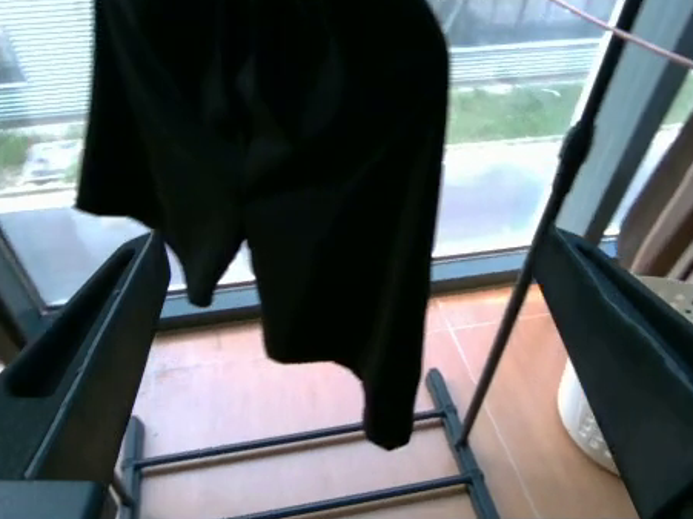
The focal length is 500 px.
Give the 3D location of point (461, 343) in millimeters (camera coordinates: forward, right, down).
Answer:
(1443, 325, 239)

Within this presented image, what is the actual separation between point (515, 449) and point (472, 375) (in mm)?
221

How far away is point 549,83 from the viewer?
121.4 centimetres

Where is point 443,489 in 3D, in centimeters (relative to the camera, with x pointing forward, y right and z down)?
(112.0, 21.4, 51.5)

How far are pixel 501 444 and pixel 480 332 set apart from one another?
361 millimetres

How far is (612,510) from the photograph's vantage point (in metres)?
1.116

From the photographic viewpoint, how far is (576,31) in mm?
1138

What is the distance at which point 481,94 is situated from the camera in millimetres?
1205

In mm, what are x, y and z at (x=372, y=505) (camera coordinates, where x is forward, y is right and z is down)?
(1075, 55, 535)

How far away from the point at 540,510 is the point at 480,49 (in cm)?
102.5

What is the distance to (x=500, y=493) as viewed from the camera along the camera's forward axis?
1119 millimetres

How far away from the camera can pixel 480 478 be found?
43.88 inches

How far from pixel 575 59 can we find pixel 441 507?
3.470 feet

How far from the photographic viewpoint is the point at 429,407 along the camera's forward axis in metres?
1.257

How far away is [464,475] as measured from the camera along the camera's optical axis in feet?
3.647

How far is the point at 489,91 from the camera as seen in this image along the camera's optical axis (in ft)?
3.946
